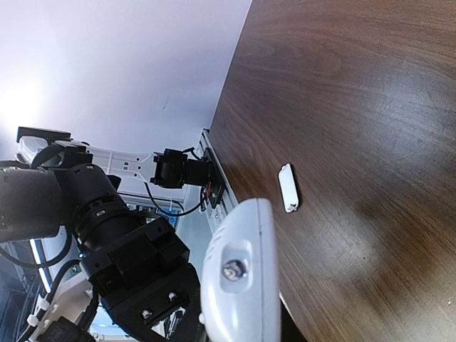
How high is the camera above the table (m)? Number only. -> 0.181
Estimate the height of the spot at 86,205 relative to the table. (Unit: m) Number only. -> 0.221
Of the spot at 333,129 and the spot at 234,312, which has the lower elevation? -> spot at 333,129
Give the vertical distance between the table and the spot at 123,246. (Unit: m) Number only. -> 0.186
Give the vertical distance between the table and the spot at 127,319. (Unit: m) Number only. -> 0.182
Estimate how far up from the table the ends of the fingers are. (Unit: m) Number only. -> 0.138
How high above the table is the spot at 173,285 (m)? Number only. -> 0.153
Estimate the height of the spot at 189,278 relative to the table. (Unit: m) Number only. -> 0.142
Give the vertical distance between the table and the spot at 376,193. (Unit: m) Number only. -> 0.000
